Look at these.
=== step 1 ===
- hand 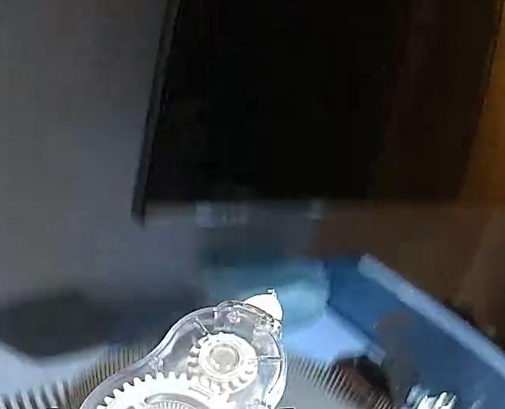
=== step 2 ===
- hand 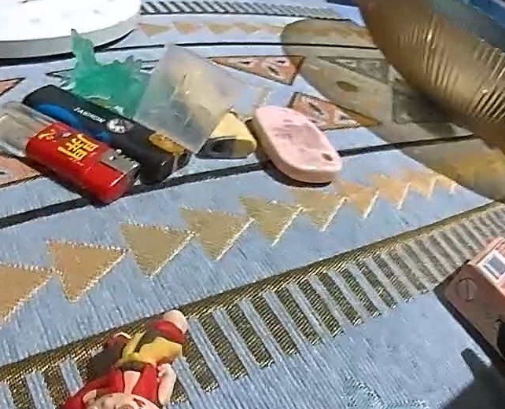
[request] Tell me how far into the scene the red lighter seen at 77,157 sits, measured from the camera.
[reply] From where the picture was taken, the red lighter seen at 77,157 is about 0.180 m away.
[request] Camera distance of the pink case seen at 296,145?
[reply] Relative to the camera, the pink case seen at 296,145 sits at a depth of 0.225 m.
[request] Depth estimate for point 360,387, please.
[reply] Along the camera's viewing axis, point 360,387 is 0.149 m out.
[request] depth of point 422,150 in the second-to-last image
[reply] Point 422,150 in the second-to-last image has a depth from the camera of 0.532 m.
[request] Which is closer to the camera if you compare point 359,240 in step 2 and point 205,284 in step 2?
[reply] Between point 205,284 in step 2 and point 359,240 in step 2, the nearer to the camera turns out to be point 205,284 in step 2.
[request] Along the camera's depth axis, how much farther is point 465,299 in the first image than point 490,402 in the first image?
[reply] Compared with point 490,402 in the first image, point 465,299 in the first image is farther from the lens by 0.839 m.
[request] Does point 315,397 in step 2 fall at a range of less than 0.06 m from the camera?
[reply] nope
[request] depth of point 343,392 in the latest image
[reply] Looking through the camera, point 343,392 in the latest image is about 0.146 m away.
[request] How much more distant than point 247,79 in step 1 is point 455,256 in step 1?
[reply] Compared with point 247,79 in step 1, point 455,256 in step 1 is farther from the lens by 0.744 m.
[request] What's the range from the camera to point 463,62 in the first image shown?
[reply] The depth of point 463,62 in the first image shown is 0.525 m.
